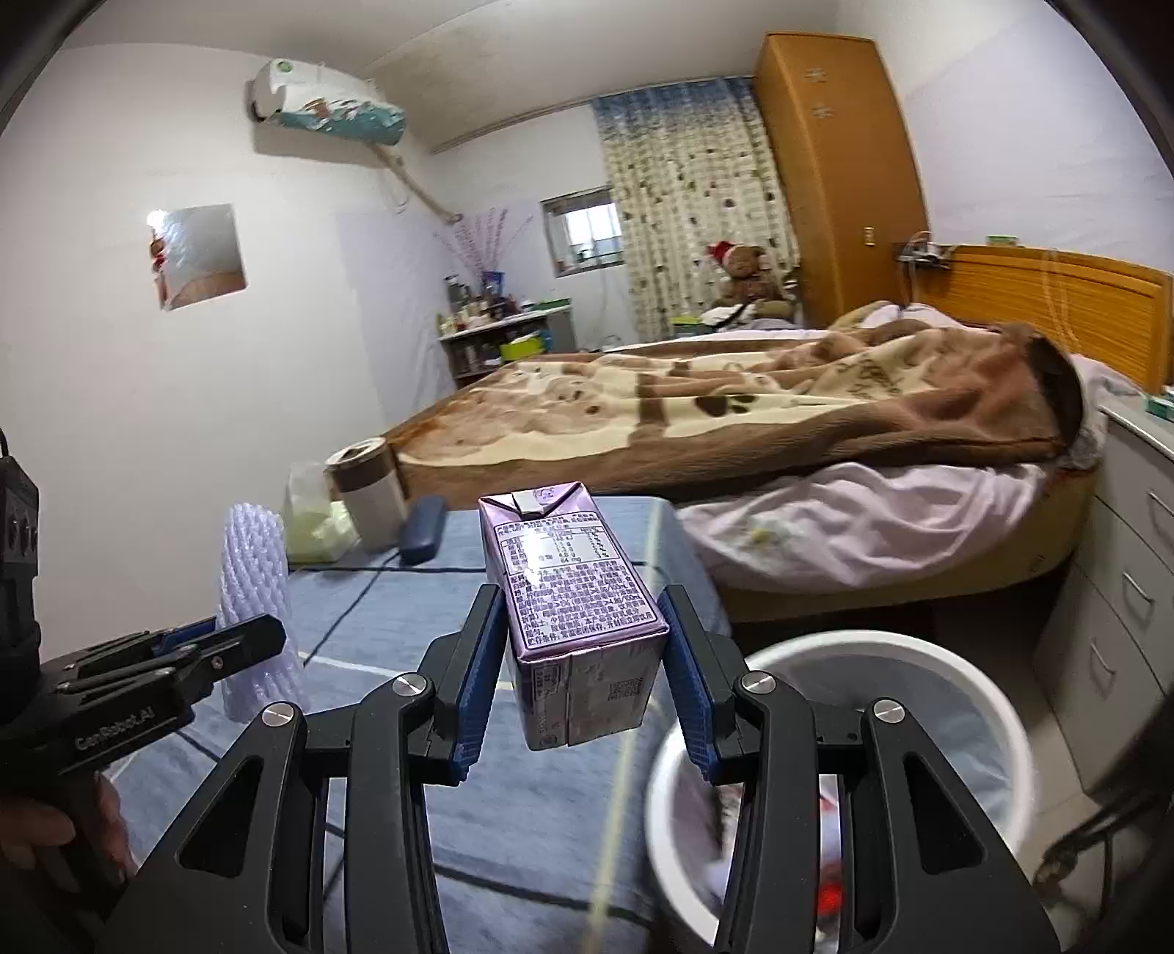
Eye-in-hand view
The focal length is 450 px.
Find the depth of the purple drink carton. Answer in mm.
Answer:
Approximately 96 mm.
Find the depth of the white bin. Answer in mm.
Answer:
Approximately 258 mm.
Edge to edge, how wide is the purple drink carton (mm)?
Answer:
Approximately 34 mm.
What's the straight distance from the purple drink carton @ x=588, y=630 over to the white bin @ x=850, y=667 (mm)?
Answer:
Approximately 268 mm.
